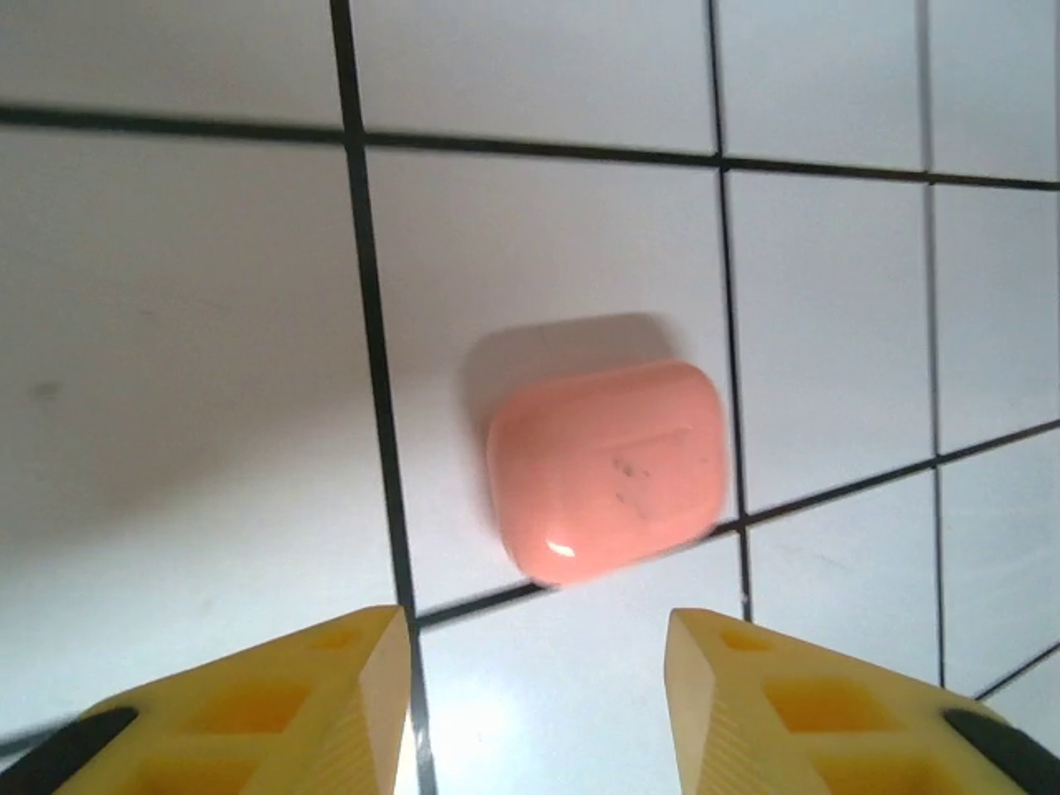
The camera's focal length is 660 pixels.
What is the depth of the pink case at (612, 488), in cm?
14.2
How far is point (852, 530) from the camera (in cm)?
21.1
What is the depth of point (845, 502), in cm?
20.9
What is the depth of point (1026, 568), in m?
0.27
